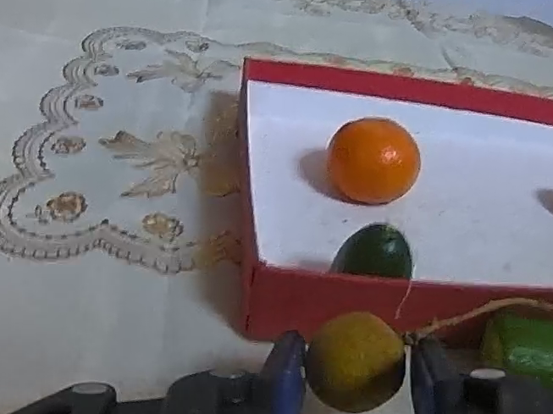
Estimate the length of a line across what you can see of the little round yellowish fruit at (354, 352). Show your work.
Real size ≈ 2.3 cm
Edge pixels: (354, 312), (354, 412)
Apparent size = 412 − 312 = 100 px
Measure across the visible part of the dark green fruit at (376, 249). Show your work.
Real size ≈ 2.4 cm
Edge pixels: (341, 246), (410, 253)
Apparent size = √((410 − 341)² + (253 − 246)²) = 69 px
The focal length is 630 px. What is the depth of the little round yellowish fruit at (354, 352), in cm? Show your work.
Distance = focal length × real size / apparent size = 630 × 2.3 / 100 = 14.5 cm
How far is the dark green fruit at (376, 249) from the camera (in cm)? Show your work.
Distance = focal length × real size / apparent size = 630 × 2.4 / 69 = 21.9 cm
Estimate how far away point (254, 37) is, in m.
0.481
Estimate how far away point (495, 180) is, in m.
0.352
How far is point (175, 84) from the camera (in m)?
0.378
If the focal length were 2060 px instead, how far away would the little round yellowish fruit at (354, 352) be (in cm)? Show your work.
Distance = focal length × real size / apparent size = 2060 × 2.3 / 100 = 47.4 cm
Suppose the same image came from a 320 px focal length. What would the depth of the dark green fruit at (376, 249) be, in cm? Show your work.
Distance = focal length × real size / apparent size = 320 × 2.4 / 69 = 11.1 cm
